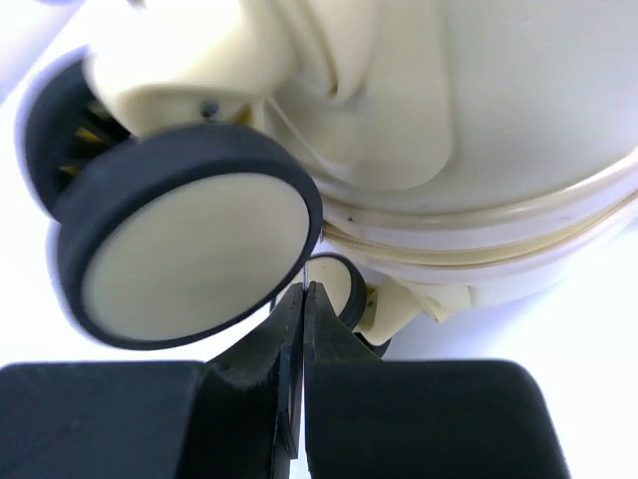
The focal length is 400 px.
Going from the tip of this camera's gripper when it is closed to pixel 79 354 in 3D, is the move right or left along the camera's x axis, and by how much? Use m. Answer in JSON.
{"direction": "left", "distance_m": 0.175}

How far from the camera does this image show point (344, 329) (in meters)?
0.100

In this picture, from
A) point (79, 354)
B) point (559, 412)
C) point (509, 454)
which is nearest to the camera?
point (509, 454)

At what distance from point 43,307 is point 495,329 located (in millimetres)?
352

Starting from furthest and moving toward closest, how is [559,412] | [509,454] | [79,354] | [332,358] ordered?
[79,354]
[559,412]
[332,358]
[509,454]

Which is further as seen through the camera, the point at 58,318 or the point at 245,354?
the point at 58,318

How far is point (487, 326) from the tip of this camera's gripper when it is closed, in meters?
0.120

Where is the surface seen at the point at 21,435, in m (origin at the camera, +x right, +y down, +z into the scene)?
(-0.023, 0.015, 0.032)

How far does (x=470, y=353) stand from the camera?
20.9cm

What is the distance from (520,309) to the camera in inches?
8.28

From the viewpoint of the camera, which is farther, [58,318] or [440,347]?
[58,318]

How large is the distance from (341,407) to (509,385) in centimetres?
1.4

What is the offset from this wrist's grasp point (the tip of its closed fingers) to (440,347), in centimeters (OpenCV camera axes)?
(7.3, 3.8, 6.7)

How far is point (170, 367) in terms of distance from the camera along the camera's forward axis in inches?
1.38

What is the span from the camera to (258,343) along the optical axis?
0.091 meters

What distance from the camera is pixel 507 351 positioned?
0.668 feet

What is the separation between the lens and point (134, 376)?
0.113 ft

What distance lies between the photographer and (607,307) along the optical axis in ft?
0.647

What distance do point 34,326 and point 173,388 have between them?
37.5 centimetres

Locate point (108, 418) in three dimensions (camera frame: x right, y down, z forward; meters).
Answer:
(-0.017, 0.014, 0.032)

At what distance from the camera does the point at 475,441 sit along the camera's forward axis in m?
0.030

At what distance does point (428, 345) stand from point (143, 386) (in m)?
0.206

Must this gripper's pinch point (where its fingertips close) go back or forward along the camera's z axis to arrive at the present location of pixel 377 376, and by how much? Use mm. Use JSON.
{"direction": "back", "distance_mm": 115}

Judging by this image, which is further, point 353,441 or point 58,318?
point 58,318

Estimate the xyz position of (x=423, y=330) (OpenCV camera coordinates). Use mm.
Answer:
(61, 49, 225)

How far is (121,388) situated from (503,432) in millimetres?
31
